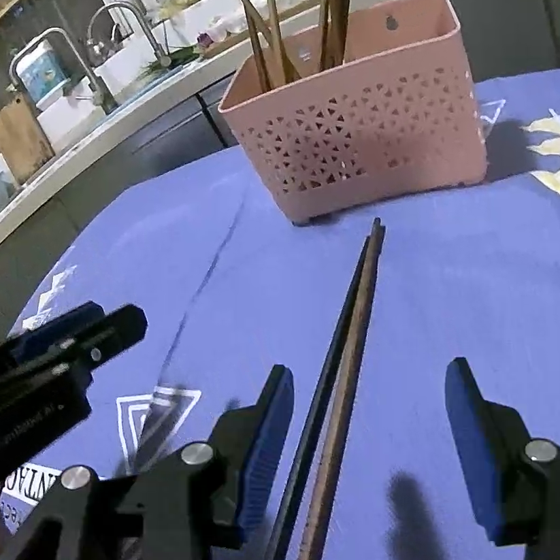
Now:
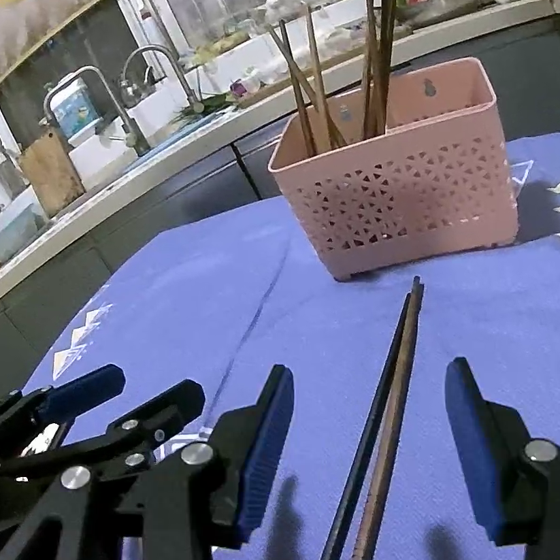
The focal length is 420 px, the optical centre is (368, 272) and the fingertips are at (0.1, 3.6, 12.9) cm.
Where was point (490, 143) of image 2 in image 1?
[454, 73]
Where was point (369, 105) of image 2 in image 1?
[326, 41]
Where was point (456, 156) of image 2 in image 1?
[417, 88]
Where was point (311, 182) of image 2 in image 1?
[262, 120]
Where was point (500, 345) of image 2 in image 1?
[468, 292]
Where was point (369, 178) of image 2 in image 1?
[323, 114]
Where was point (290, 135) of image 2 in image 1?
[245, 75]
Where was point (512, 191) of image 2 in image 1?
[480, 128]
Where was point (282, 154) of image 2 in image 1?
[234, 94]
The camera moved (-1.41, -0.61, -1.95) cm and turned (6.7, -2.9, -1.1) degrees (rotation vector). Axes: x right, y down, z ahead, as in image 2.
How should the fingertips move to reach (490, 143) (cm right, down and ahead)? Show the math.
Same point in image 1: (454, 73)
Lens distortion: large, but it has little effect on this depth
With the camera's turn undone = (454, 73) rotated by (-6.7, 2.9, 1.1) degrees = (475, 130)
Shift in x = 475 - 490 = -15 px
Pixels from centre = 475 - 368 = 107 px
Depth = (focal length × move right - pixels from centre × move ahead) / shift = (420 × (-1.41) - 107 × (-1.95)) / (-15) = (-592.2 - (-208.65)) / (-15) = -383.55 / (-15) = 25.6 cm
Right of the camera ≈ 7.9 cm
Down from the camera ≈ -8.4 cm
From the fingertips = (right, down, depth) - fingertips = (7.9, -8.4, 25.6) - (0.1, 3.6, 12.9) = (7.8, -12.0, 12.7) cm
Would the fingertips close on that exact spot? no
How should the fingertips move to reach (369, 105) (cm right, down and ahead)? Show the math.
Same point in image 1: (326, 41)
Lens distortion: too large to triangulate
Estimated depth ≈ 31.1 cm
Right of the camera ≈ 0.0 cm
Down from the camera ≈ -13.1 cm
From the fingertips = (right, down, depth) - fingertips = (0.0, -13.1, 31.1) - (0.1, 3.6, 12.9) = (-0.1, -16.7, 18.2) cm
Would the fingertips close on that exact spot? no
